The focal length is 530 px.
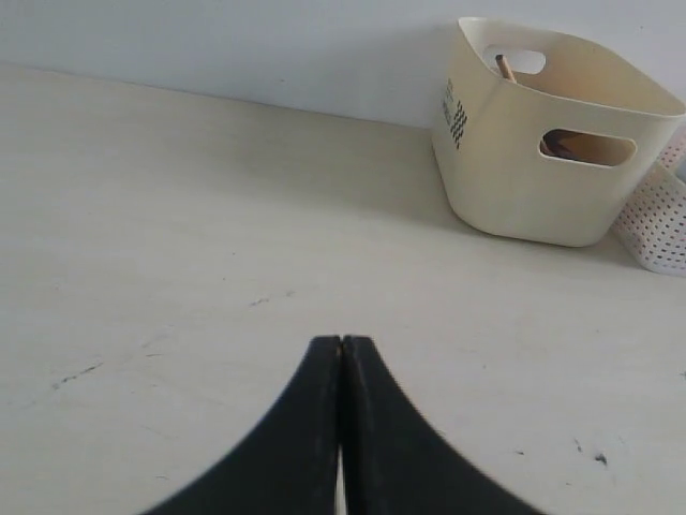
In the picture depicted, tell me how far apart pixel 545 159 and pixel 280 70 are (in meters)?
0.340

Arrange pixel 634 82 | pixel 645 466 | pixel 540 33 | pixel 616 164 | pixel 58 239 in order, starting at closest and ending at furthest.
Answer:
pixel 645 466, pixel 58 239, pixel 616 164, pixel 634 82, pixel 540 33

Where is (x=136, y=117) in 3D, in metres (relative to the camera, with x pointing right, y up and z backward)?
(-0.221, 0.125, -0.575)

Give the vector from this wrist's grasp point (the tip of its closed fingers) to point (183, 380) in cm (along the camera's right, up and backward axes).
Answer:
(-9.4, -5.5, -19.3)

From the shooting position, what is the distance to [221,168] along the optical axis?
51.6 cm

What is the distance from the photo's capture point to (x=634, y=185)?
0.463 meters

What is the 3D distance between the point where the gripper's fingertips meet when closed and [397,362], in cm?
24.0

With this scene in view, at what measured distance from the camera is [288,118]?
0.639 m

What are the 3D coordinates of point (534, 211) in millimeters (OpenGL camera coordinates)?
(173, 19, -472)

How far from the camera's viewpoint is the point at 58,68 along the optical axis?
0.634 meters

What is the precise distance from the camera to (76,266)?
0.375 meters

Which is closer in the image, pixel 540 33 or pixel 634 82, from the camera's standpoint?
pixel 634 82

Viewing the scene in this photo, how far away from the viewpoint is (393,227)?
1.580ft

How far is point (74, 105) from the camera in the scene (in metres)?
0.572

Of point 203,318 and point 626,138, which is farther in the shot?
point 626,138

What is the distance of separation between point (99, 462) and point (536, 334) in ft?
0.982

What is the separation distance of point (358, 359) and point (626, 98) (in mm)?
541

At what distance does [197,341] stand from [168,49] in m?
0.415

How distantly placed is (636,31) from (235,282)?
1.818 ft

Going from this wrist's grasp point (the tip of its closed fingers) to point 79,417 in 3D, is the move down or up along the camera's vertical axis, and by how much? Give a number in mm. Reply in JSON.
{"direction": "down", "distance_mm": 66}

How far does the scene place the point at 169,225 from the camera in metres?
0.431

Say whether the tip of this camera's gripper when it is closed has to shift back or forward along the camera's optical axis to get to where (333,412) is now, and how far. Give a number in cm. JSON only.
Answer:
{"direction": "back", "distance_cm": 3.4}

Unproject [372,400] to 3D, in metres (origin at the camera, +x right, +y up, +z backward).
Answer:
(0.005, -0.028, -0.087)

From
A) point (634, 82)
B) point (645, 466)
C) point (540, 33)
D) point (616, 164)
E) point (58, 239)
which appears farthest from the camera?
point (540, 33)

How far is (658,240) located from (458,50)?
263 millimetres

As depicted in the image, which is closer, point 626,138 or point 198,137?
point 626,138

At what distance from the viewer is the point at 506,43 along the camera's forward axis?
614 millimetres
